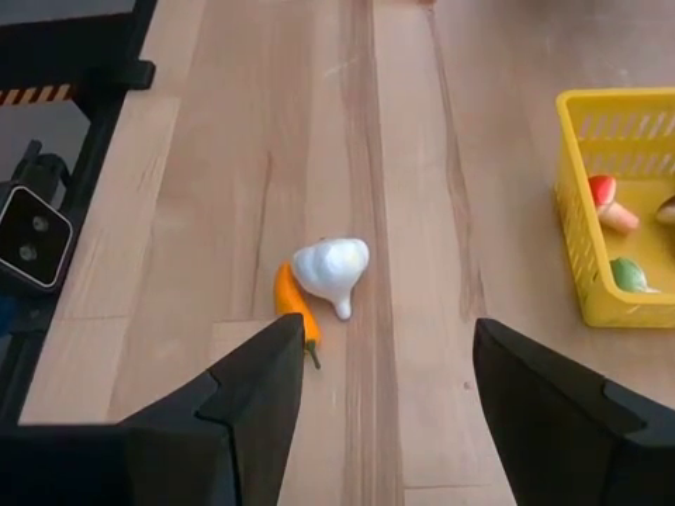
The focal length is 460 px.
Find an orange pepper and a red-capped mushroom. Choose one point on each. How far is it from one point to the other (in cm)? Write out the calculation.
Orange pepper: at (287, 295), depth ≈ 22.8 cm
Red-capped mushroom: at (616, 217), depth ≈ 23.1 cm
Gap across the image ≈ 17.1 cm
Depth gap = 23.1 − 22.8 = 0.3 cm
Distance = √(gap across the image² + depth gap²) = √(17.1² + 0.3²) = 17.1 cm
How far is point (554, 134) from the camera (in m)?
0.28
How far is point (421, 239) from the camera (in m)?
0.25
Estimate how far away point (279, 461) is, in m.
0.08
